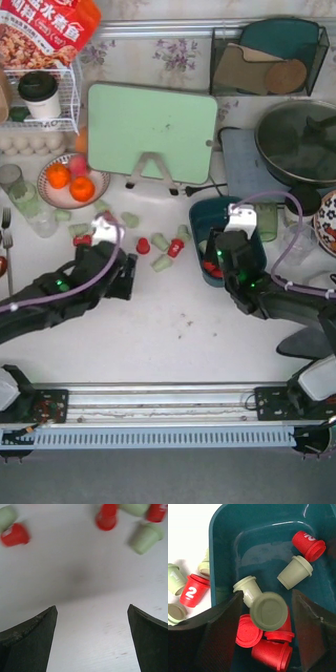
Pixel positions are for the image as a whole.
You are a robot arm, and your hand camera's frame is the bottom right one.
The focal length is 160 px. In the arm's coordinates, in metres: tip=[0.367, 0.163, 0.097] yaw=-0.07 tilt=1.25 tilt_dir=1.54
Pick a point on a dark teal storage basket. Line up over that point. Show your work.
Dark teal storage basket: pixel (218, 530)
Where the gripper would land: (270, 609)
Offset right in the image ≈ -0.065 m
Offset up in the image ≈ 0.099 m
Image right, in the arm's axes = (cos(yaw), sin(yaw)) = (cos(-0.07), sin(-0.07)) = (0.998, -0.070)
Image up, in the arm's axes = (-sin(yaw), cos(yaw)) = (0.070, 0.998)
Move = offset right · image right + offset up · image up = -0.065 · (0.998, -0.070) + 0.099 · (0.070, 0.998) = (-0.058, 0.103) m
Target = tip + move = (0.367, 0.163) + (-0.058, 0.103) = (0.309, 0.266) m
Distance to move = √((-0.058)² + 0.103²) = 0.118 m
Lined up to begin with (within 0.02 m)? 0.118 ≥ 0.02, so no
